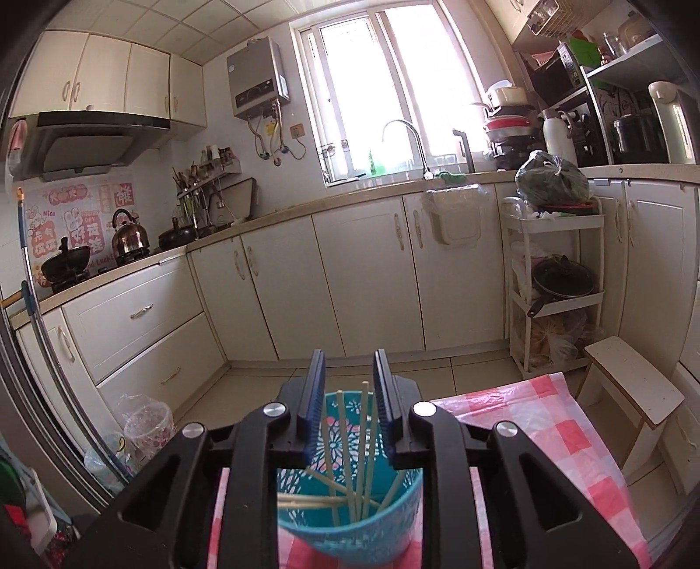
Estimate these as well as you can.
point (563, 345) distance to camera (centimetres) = 70
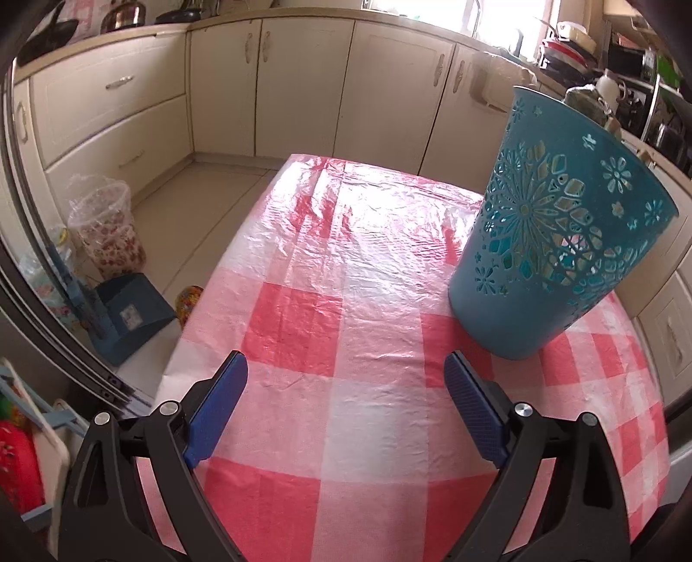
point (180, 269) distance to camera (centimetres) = 71
